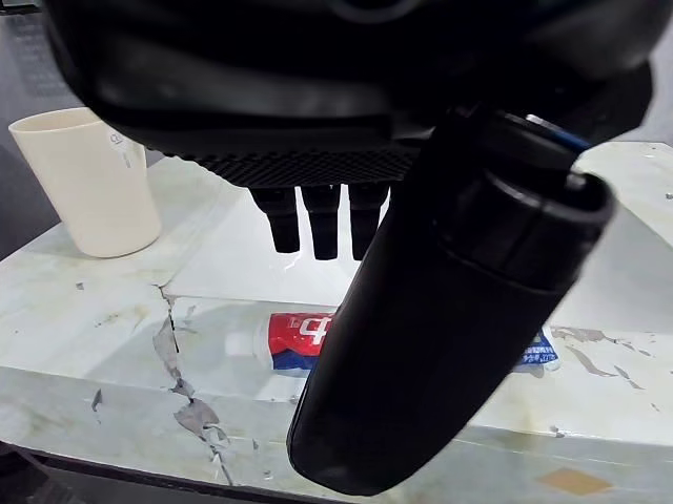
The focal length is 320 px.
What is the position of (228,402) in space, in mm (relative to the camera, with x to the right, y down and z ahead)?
(-71, 80, 183)

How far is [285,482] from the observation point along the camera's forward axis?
220 mm

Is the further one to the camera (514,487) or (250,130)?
(514,487)

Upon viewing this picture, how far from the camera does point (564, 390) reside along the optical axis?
180mm

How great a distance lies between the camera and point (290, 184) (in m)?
0.090

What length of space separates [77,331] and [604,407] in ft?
1.081

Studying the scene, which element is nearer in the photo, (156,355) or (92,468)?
(156,355)

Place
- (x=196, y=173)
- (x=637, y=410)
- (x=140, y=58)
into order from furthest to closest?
1. (x=196, y=173)
2. (x=637, y=410)
3. (x=140, y=58)

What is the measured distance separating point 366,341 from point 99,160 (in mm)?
289

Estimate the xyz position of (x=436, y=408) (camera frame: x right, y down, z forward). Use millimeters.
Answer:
(17, 30, 65)

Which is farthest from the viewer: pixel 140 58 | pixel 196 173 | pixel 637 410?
pixel 196 173

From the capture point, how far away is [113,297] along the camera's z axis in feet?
0.797

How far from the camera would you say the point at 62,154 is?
9.13 inches

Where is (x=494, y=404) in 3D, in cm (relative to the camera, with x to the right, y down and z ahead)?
(7.8, 7.6, 17.3)

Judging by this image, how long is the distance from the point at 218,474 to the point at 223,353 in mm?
98

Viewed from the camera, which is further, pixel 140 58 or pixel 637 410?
pixel 637 410

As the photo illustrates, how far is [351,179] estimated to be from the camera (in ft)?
0.281

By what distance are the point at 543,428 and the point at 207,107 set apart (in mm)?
199

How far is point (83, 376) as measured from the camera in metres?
0.189

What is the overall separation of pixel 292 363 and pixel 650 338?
9.46 inches

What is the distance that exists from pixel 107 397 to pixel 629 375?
12.44 inches

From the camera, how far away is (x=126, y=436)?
0.707 feet

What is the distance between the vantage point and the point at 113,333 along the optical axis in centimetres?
21.5
